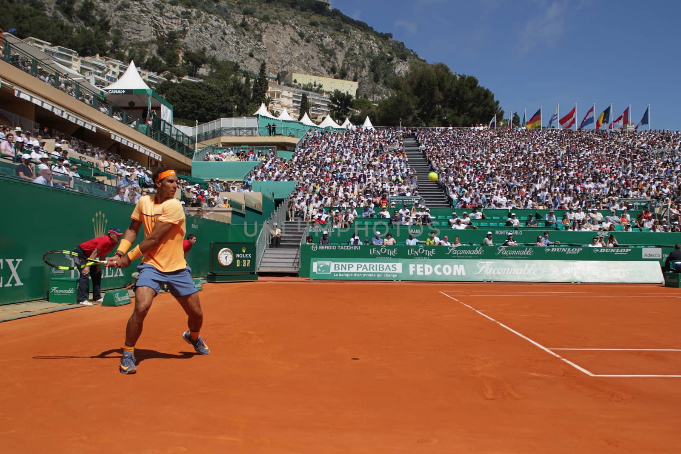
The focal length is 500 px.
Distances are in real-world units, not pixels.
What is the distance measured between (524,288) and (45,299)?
15.9 m

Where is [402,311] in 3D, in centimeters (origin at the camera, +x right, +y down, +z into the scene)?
(142, 196, 1148)

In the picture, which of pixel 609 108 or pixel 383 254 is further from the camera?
pixel 609 108

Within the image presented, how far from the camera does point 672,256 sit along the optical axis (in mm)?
20359

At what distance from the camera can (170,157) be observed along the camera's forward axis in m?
36.7

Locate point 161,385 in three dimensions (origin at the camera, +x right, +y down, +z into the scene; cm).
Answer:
(-179, 159, 497)

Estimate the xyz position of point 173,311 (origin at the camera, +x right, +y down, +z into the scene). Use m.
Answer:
(-3.71, 1.87, 11.00)

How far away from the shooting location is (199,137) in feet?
164

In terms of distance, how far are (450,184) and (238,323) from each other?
2465 centimetres

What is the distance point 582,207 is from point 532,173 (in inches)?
219

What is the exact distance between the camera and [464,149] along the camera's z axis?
3966 centimetres

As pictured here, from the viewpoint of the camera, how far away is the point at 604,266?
71.5 ft

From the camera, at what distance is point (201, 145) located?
49500 mm

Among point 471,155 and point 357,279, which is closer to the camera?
point 357,279

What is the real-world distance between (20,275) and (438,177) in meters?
27.0

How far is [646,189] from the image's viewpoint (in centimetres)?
3133

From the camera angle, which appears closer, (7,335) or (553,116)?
(7,335)

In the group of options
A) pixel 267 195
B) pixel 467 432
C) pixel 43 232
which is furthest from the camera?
pixel 267 195

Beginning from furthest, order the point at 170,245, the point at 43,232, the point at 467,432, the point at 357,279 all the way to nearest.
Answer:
1. the point at 357,279
2. the point at 43,232
3. the point at 170,245
4. the point at 467,432

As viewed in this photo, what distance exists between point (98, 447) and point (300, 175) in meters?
30.8

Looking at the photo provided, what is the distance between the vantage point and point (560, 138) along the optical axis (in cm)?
4334

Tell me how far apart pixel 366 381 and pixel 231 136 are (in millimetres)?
45673

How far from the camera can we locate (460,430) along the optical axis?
392cm
